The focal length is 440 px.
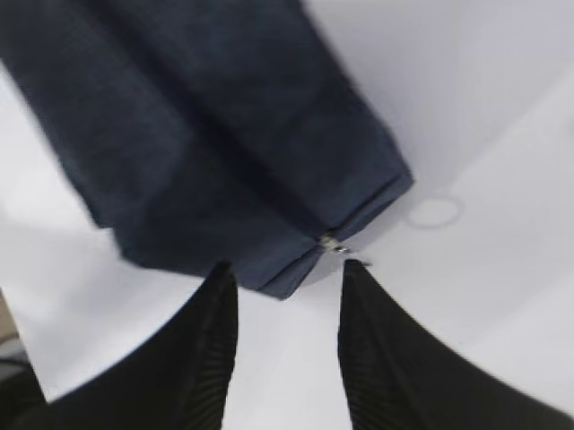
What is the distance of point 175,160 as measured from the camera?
0.165 meters

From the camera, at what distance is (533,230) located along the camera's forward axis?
28.0 centimetres

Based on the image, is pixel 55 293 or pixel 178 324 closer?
pixel 178 324

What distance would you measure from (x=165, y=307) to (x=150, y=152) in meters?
0.220

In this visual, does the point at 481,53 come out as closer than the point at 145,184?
No

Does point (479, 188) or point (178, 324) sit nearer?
point (178, 324)

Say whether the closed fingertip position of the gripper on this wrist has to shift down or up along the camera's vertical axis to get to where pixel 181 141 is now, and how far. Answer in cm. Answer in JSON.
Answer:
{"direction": "up", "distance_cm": 4.7}

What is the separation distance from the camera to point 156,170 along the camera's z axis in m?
0.165

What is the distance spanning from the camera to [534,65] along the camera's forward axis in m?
0.297

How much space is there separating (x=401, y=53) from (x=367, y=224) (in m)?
0.133

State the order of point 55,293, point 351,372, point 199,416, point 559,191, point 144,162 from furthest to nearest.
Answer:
point 55,293 > point 559,191 > point 144,162 > point 351,372 > point 199,416

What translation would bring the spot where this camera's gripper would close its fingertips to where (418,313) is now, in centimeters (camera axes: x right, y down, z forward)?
(8.7, 5.1, 17.3)

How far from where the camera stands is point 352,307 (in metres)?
0.097

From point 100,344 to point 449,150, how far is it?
1.024 ft

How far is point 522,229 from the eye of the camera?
0.926 ft

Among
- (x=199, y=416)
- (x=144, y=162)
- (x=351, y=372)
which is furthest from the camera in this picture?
(x=144, y=162)

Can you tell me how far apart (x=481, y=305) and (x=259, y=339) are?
15.4 centimetres

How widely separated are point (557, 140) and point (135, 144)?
0.259m

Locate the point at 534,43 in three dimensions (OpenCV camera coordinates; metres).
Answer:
(0.166, -0.105, 0.299)

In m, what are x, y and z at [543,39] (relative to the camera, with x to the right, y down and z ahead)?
(0.170, -0.107, 0.298)

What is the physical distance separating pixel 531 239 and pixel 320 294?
142 mm

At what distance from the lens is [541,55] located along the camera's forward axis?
0.973 feet

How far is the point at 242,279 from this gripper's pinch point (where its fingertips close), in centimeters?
9.9

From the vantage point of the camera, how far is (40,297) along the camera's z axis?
0.391 metres

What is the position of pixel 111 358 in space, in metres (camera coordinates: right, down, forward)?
(-0.144, 0.130, 0.359)

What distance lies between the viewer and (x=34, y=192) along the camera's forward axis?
1.376 feet

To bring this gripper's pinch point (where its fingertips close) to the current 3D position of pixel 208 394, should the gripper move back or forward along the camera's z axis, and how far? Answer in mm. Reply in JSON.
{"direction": "back", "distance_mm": 38}
